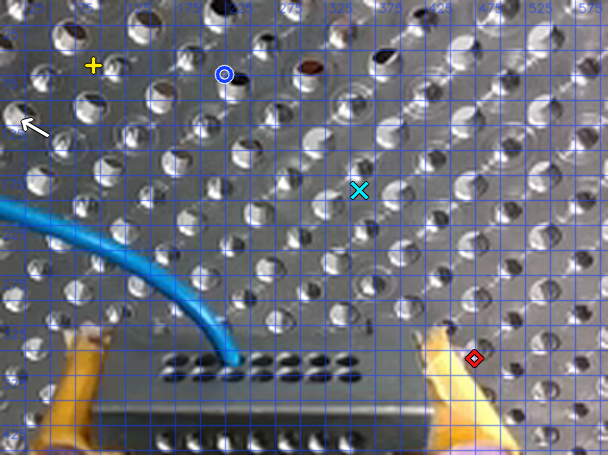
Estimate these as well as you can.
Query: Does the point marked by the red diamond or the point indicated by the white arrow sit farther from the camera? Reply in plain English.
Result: From the camera's viewpoint, the farther of the point marked by the red diamond and the point indicated by the white arrow is the point marked by the red diamond.
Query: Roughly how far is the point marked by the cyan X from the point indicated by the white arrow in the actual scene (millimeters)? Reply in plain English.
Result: The 3D distance between the point marked by the cyan X and the point indicated by the white arrow comes to 97 mm.
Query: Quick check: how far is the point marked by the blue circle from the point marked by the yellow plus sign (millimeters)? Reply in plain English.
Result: In the real scene, the point marked by the blue circle and the point marked by the yellow plus sign are separated by 35 mm, point to point.
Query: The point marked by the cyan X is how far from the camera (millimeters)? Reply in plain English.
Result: The point marked by the cyan X lies at roughly 263 mm from the camera.
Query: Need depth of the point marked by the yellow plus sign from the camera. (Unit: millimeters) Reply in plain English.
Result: Looking through the camera, the point marked by the yellow plus sign is about 241 mm away.
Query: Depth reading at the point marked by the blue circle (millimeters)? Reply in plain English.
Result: The distance from the camera to the point marked by the blue circle comes out to 243 mm.
